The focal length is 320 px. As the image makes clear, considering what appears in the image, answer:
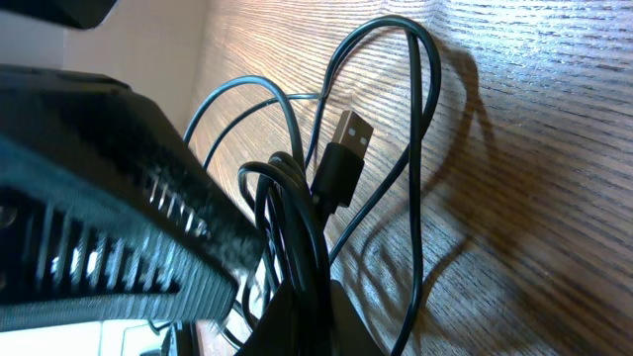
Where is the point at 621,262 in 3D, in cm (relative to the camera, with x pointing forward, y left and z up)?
(7.1, -6.9, -1.9)

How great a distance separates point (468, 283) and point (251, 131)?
0.250 m

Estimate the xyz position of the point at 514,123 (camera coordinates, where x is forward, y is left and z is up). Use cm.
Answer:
(9.5, -6.0, 1.6)

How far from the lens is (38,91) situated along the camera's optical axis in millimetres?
92

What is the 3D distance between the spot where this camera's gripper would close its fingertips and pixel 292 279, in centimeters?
1.1

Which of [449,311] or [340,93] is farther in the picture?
[340,93]

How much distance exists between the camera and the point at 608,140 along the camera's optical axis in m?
0.075

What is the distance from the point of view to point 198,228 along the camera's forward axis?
109 mm

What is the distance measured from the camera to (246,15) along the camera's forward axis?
1.233 feet

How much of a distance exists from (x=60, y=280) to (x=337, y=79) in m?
0.153

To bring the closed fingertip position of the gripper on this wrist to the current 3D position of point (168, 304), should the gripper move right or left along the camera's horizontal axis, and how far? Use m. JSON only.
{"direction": "left", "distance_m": 0.040}

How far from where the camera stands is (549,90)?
88mm

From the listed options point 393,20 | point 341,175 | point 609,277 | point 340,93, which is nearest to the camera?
point 609,277

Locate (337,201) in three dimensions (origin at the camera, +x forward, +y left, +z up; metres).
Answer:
(0.110, -0.008, -0.008)

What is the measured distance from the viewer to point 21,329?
0.084 m

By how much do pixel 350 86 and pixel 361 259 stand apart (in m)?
0.090

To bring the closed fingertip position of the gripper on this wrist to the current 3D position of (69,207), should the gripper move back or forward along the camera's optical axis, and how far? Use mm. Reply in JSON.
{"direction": "back", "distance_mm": 19}

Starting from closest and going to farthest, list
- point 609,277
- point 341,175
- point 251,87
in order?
point 609,277 < point 341,175 < point 251,87

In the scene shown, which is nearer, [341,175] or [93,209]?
[93,209]

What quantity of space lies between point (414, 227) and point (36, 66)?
146mm

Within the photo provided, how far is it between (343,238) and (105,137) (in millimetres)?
109

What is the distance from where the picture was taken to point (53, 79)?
10.6 centimetres

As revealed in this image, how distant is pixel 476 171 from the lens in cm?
10.4

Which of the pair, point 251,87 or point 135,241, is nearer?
point 135,241

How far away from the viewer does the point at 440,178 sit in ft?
0.380

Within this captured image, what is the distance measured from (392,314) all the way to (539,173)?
7.7 centimetres

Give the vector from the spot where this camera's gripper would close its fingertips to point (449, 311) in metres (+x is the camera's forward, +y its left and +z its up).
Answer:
(0.012, -0.046, -0.010)
